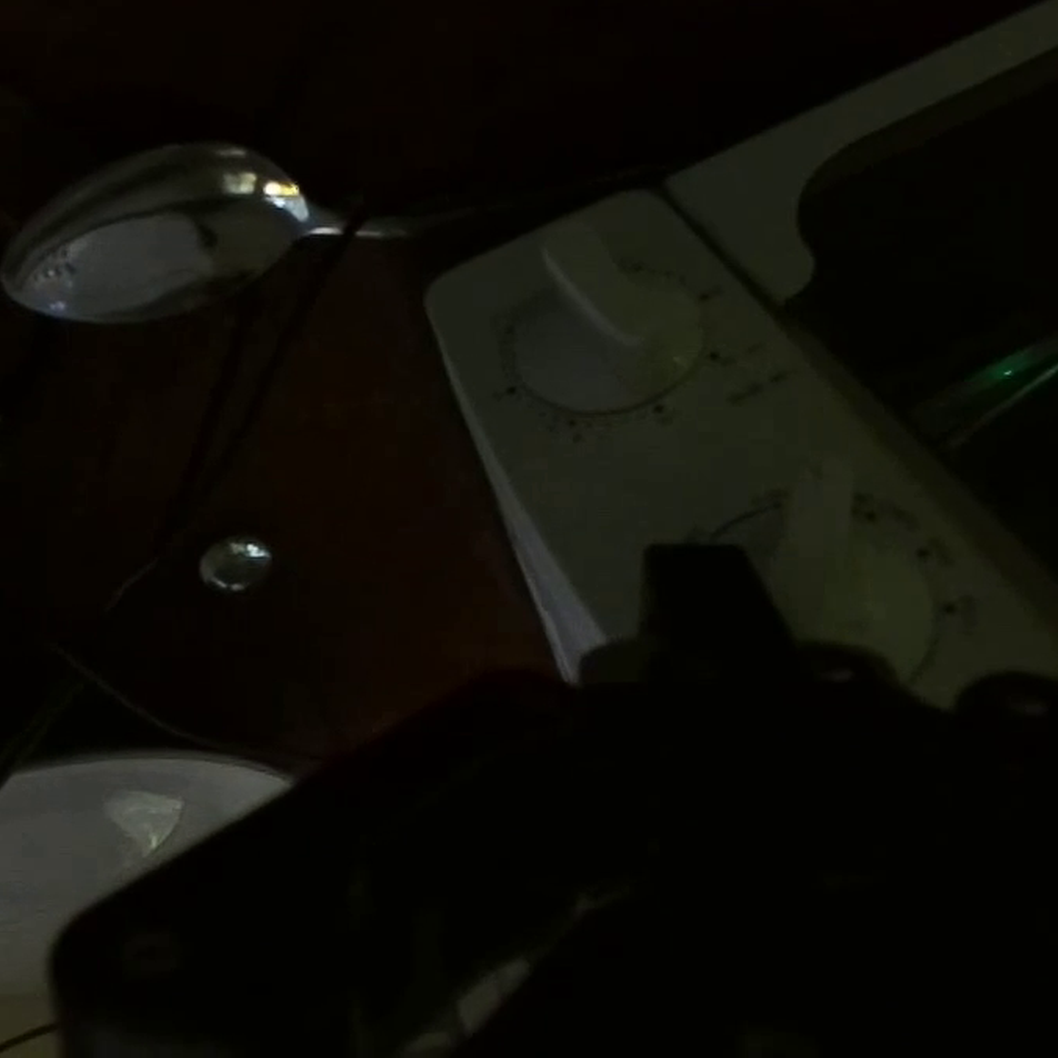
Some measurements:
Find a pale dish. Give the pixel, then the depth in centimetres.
column 97, row 856, 40 cm
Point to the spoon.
column 152, row 238
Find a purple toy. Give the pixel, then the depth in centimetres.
I can't answer that: there isn't a purple toy in the photo.
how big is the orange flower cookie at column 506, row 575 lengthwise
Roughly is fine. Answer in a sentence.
This image doesn't seem to have an orange flower cookie in it.
